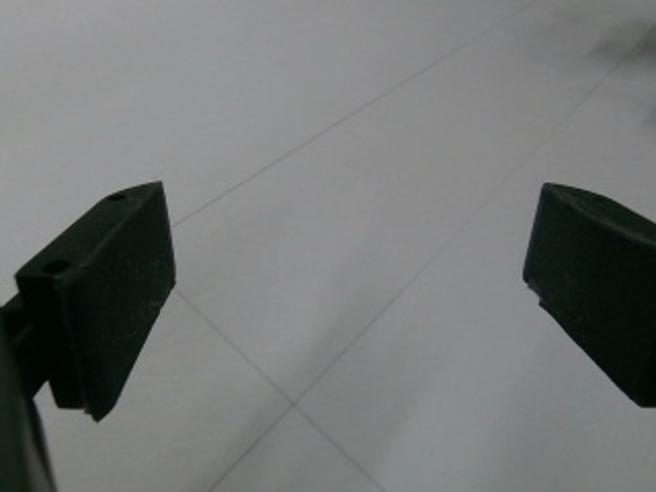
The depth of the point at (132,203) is 3 inches.
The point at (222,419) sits 6 inches from the camera.
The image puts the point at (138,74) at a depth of 10 inches.
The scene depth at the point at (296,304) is 7 inches.
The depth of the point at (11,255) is 7 inches.
